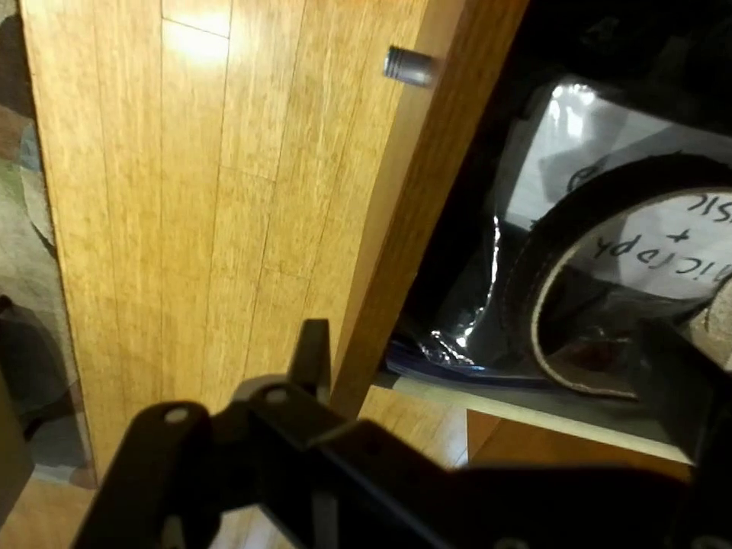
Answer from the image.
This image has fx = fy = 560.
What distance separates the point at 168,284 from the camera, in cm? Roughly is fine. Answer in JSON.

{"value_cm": 169}

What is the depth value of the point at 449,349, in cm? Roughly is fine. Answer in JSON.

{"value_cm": 26}

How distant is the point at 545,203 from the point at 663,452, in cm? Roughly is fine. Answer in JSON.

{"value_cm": 17}

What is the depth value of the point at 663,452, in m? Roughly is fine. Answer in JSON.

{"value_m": 0.30}

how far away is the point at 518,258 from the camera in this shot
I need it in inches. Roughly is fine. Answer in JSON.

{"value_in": 8}

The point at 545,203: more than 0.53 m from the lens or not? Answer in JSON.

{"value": false}

